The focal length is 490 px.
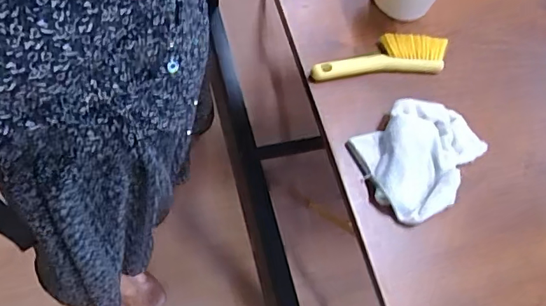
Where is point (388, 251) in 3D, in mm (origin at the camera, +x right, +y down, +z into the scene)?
(158, 135, 681)

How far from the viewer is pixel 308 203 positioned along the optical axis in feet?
4.458

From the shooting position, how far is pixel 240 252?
1.360 metres

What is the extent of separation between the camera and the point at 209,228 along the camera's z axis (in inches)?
53.98

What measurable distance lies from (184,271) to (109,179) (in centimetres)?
87.9

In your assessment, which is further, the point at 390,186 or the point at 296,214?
the point at 296,214

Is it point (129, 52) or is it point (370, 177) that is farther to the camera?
point (370, 177)

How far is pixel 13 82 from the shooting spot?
0.833 feet

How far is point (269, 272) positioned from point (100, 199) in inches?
34.34

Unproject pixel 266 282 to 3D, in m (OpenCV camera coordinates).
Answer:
(-0.019, 0.354, 1.328)

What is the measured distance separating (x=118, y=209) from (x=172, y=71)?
18.3cm

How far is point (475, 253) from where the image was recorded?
0.729 metres

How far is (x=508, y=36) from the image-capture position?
0.892m

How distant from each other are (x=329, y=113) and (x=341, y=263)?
66.3 centimetres

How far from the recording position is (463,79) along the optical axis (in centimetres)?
84.7

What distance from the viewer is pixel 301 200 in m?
1.371

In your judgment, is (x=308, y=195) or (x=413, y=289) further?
(x=308, y=195)

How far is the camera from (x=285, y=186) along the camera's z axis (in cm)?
138.3

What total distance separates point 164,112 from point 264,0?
133.1cm

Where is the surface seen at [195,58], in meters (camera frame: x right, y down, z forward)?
(-0.080, -0.097, 0.501)

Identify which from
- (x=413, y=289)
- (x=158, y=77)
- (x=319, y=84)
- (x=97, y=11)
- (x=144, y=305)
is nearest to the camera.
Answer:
(x=97, y=11)

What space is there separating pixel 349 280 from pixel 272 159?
390mm

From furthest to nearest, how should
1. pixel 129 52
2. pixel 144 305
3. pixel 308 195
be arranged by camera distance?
pixel 308 195 > pixel 144 305 > pixel 129 52
